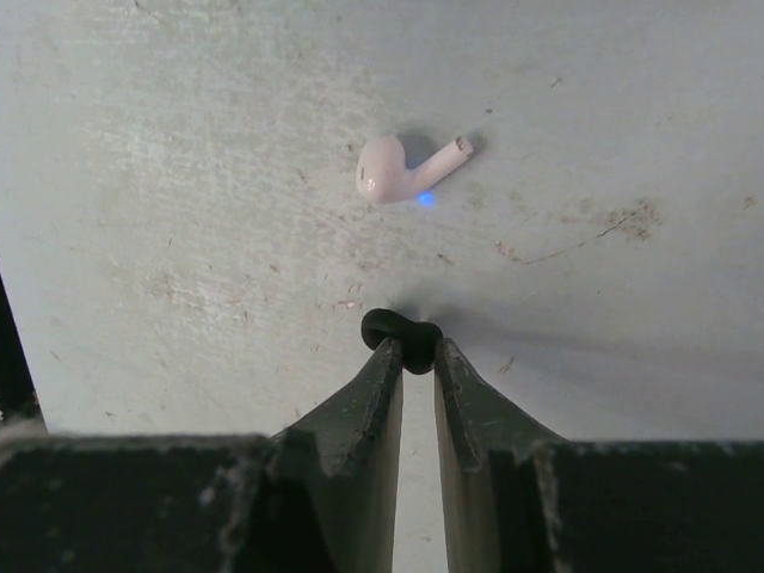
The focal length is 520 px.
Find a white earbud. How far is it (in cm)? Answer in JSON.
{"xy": [390, 184], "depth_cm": 13.5}
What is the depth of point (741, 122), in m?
0.11
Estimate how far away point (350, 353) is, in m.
0.18
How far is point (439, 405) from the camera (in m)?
0.15
